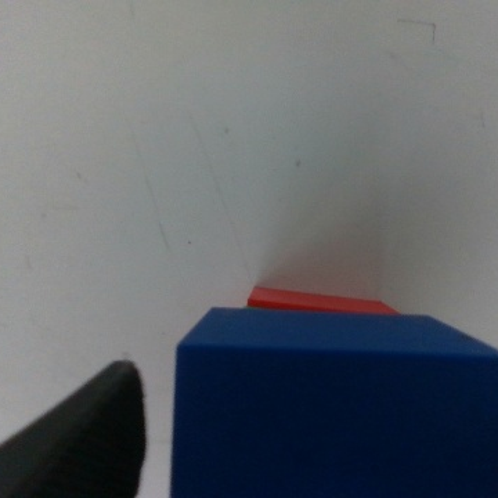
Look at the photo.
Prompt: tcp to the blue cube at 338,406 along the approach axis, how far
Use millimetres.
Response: Still 17 mm.

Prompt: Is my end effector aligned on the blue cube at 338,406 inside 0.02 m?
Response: yes

